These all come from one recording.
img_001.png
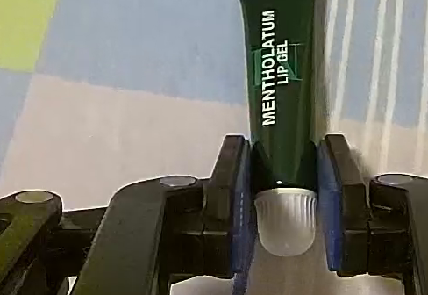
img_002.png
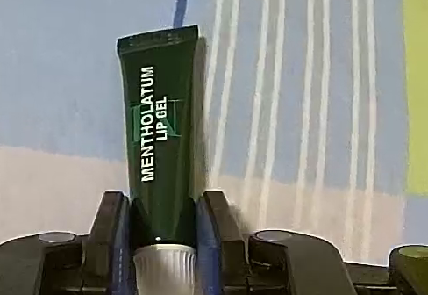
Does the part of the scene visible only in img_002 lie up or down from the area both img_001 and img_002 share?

up

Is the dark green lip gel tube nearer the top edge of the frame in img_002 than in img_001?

no

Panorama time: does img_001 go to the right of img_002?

no

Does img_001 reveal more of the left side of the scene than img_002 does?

yes

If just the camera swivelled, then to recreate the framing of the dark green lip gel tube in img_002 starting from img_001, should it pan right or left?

right

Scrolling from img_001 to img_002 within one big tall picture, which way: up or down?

up

